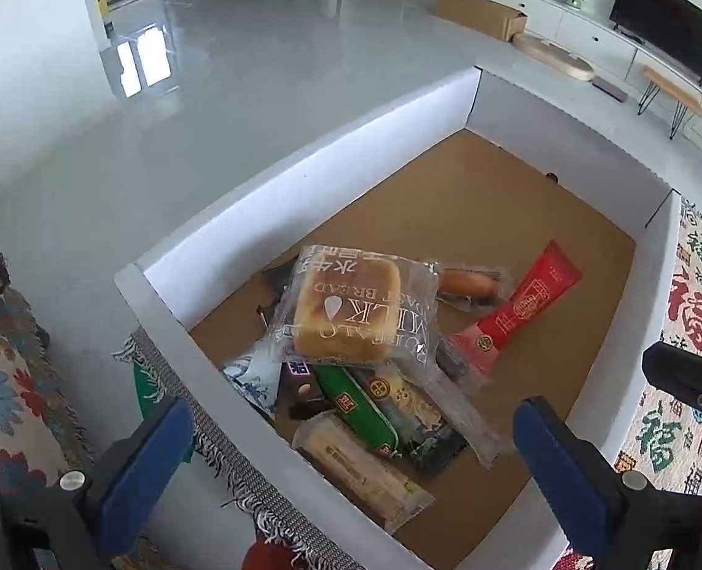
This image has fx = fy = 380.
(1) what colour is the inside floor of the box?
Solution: brown
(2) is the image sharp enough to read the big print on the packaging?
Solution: Yes, the larger lettering is readable, though the image is a bit soft overall.
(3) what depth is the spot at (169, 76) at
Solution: 1.695 m
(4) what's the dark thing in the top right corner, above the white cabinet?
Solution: looks like a TV
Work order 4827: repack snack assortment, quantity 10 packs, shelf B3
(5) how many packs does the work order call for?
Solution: 10 packs
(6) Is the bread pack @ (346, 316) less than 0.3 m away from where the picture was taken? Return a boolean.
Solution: true
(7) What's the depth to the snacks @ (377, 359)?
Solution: 0.241 m
